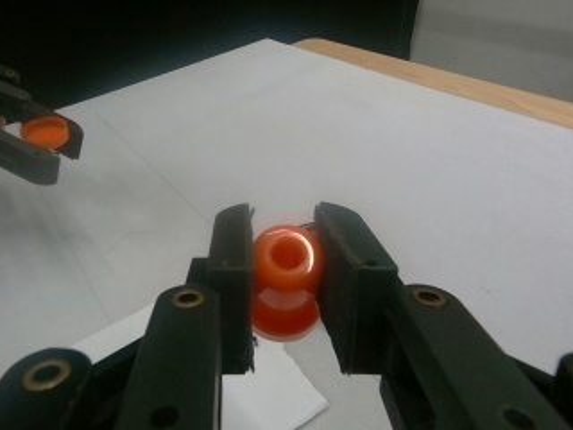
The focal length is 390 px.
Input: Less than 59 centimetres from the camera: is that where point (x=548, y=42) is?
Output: No.
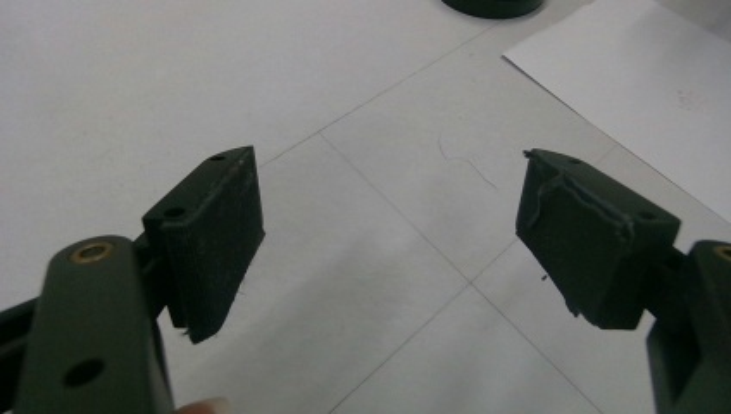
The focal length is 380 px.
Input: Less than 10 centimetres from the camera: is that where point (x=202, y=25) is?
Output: No.
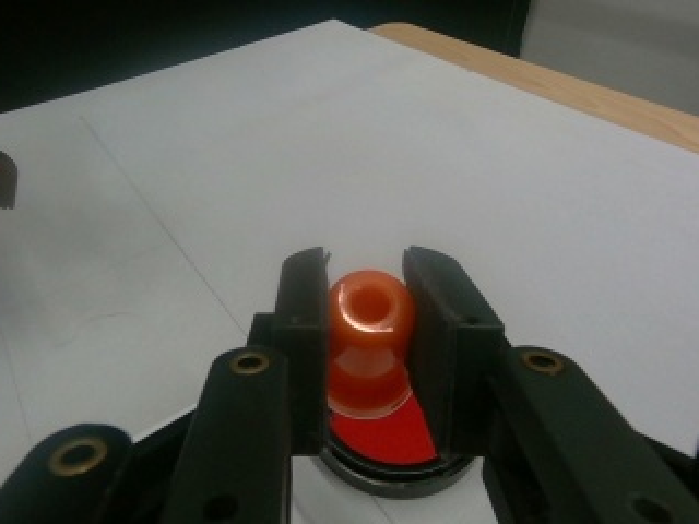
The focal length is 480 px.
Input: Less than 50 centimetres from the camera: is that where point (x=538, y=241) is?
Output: Yes.
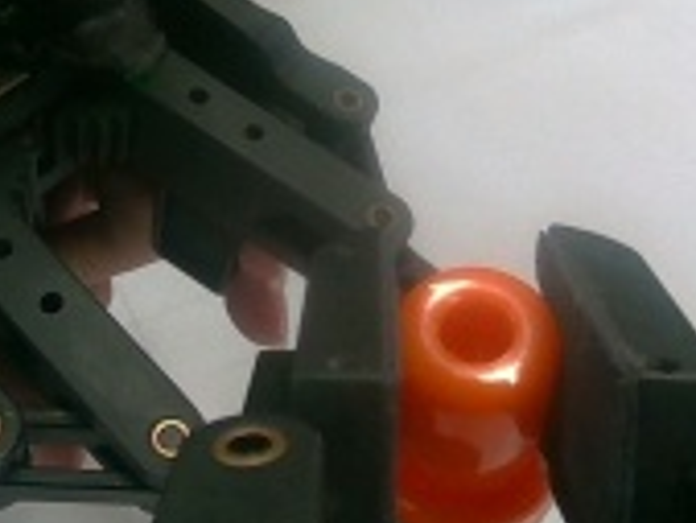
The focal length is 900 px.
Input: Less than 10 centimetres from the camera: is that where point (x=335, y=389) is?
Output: Yes.
